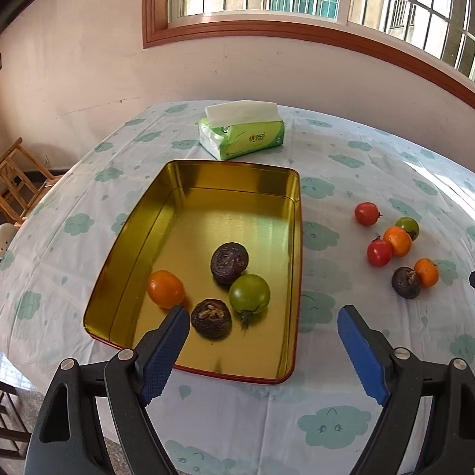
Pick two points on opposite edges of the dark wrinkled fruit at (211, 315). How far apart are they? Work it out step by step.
Real size ≈ 3.4 cm
Edges: (211, 298), (211, 338)
Apparent size = 338 - 298 = 40 px
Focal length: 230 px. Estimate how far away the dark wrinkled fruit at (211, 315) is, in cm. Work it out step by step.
Depth = focal length × real size / apparent size = 230 × 3.4 / 40 = 19.6 cm
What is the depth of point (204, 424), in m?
0.142
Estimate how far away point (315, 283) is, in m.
0.232
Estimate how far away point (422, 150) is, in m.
0.500
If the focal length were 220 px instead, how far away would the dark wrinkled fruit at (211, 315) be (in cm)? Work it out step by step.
Depth = focal length × real size / apparent size = 220 × 3.4 / 40 = 18.7 cm
